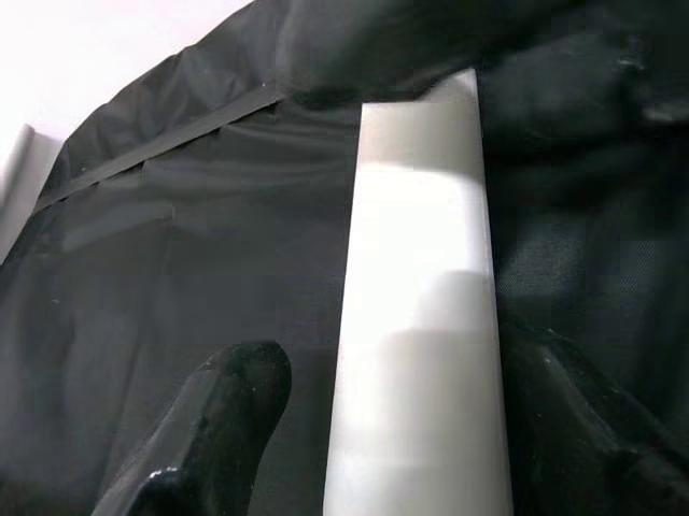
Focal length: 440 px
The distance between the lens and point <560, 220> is 4.2 in.
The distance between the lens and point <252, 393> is 3.2 in.
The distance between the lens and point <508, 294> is 4.2 in.
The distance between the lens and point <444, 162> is 4.1 in.
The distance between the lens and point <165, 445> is 2.4 in.
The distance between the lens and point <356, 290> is 3.9 in.
